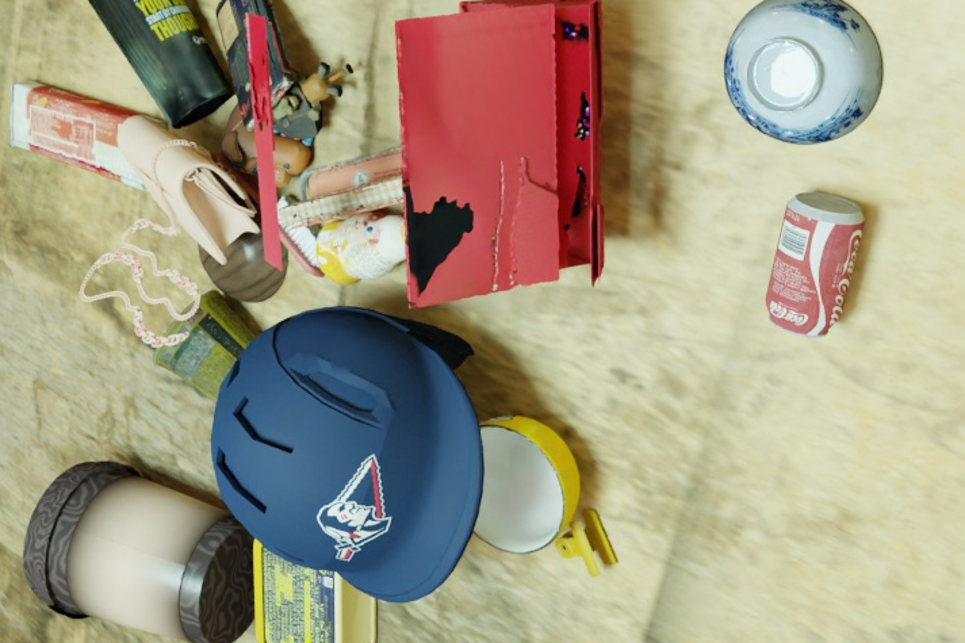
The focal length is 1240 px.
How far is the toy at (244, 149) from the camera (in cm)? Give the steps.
Endpoints: (225, 123), (305, 170)
Real size ≈ 9.0 cm
Size in pixels = √((305 - 225)² + (170 - 123)²) = 93 px
Distance = focal length × real size / size in pixels = 1240 × 9.0 / 93 = 120.0 cm
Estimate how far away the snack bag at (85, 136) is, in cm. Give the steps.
Endpoints: (9, 137), (144, 184)
Real size ≈ 15.7 cm
Size in pixels = √((144 - 9)² + (184 - 137)²) = 143 px
Distance = focal length × real size / size in pixels = 1240 × 15.7 / 143 = 136.1 cm
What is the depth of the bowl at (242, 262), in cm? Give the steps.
Endpoints: (198, 257), (286, 257)
Real size ≈ 9.0 cm
Size in pixels = 286 - 198 = 88 px
Distance = focal length × real size / size in pixels = 1240 × 9.0 / 88 = 126.8 cm
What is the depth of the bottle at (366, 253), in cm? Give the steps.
Endpoints: (315, 253), (407, 253)
Real size ≈ 8.5 cm
Size in pixels = 407 - 315 = 92 px
Distance = focal length × real size / size in pixels = 1240 × 8.5 / 92 = 114.6 cm
